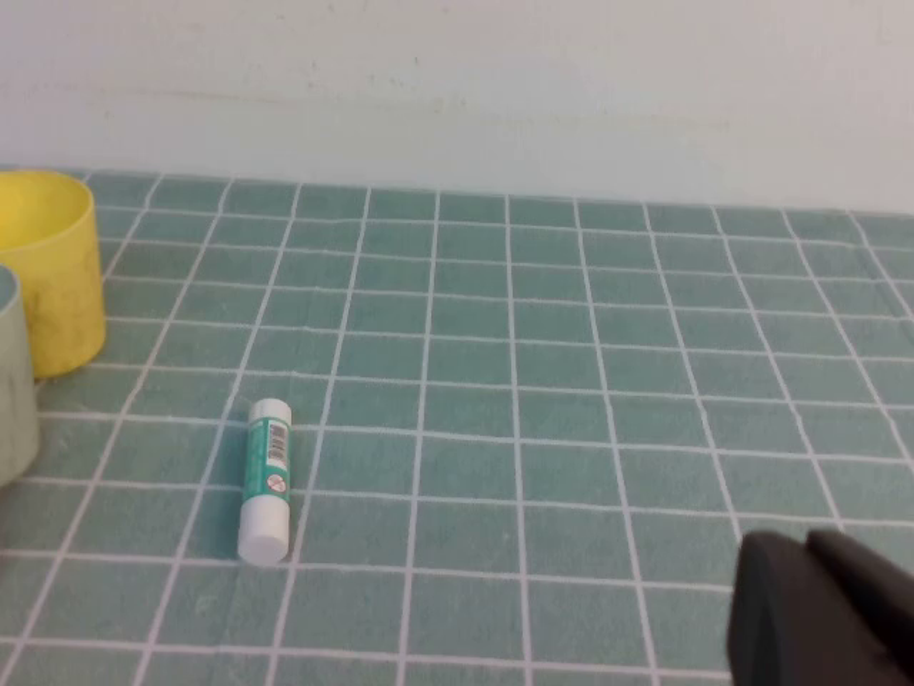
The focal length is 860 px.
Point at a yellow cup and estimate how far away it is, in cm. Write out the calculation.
Location: (59, 313)
Endpoints: (42, 172), (59, 374)
Size in the image = sqrt((59 - 42)**2 + (374 - 172)**2) = 203 px
Real size ~ 10.4 cm
Distance from the camera = focal length * real size / size in the image = 860 * 10.4 / 203 = 44.1 cm
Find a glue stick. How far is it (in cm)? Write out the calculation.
Location: (264, 508)
Endpoints: (245, 482), (289, 482)
Size in the image = 289 - 245 = 44 px
Real size ~ 1.9 cm
Distance from the camera = focal length * real size / size in the image = 860 * 1.9 / 44 = 37.1 cm
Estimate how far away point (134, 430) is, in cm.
42.1
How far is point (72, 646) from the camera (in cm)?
33.2
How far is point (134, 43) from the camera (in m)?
0.541
